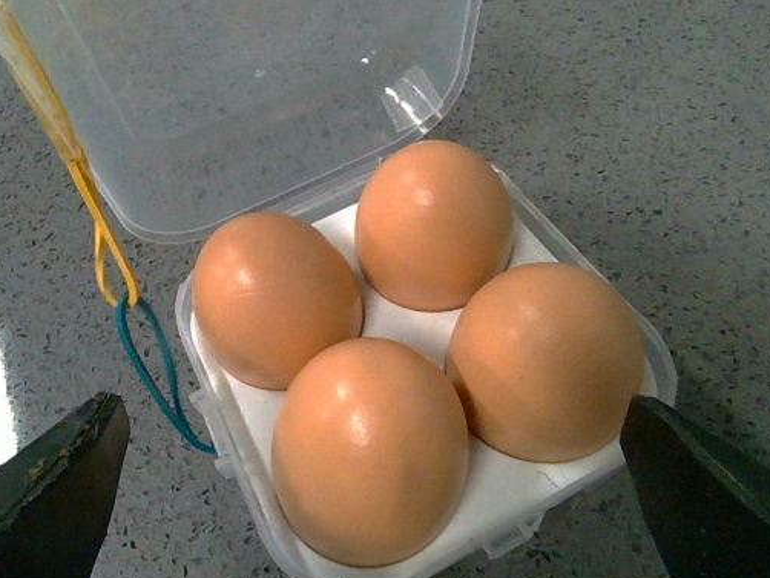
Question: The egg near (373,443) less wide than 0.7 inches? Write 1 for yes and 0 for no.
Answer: 0

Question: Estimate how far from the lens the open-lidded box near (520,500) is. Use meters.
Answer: 0.124

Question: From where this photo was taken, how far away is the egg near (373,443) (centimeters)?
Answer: 11.2

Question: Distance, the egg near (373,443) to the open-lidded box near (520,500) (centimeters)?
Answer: 3.6

